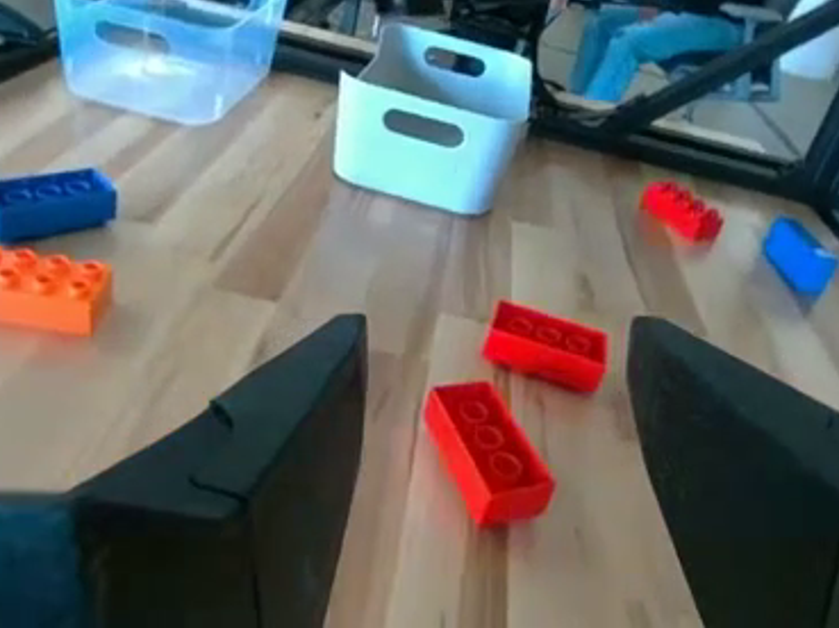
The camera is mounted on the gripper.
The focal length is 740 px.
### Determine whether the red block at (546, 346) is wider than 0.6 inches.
Yes.

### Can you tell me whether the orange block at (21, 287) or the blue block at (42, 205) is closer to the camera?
The orange block.

